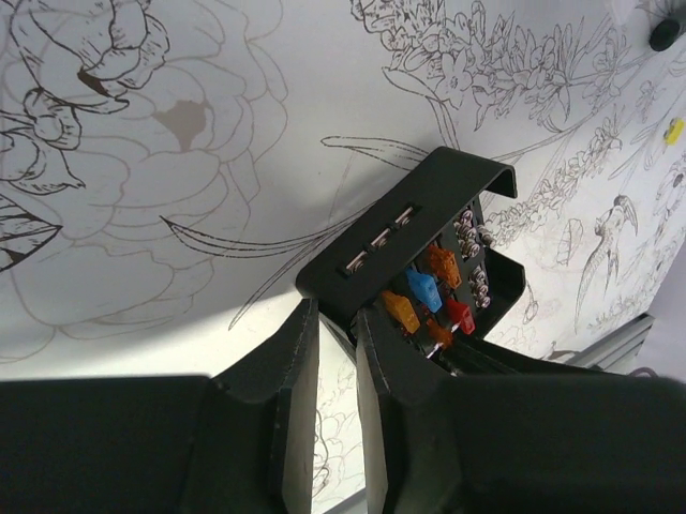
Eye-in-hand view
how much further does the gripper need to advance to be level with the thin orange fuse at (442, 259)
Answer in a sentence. Moving straight along its axis, the tool tip reaches the level of the thin orange fuse at (442, 259) after 19 millimeters.
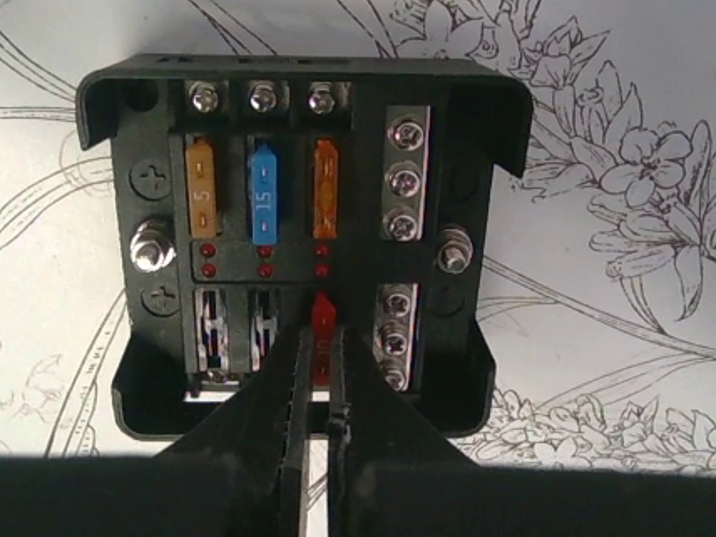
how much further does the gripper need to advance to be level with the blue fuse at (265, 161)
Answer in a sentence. Moving straight along its axis, the tool tip reaches the level of the blue fuse at (265, 161) after 19 millimeters.
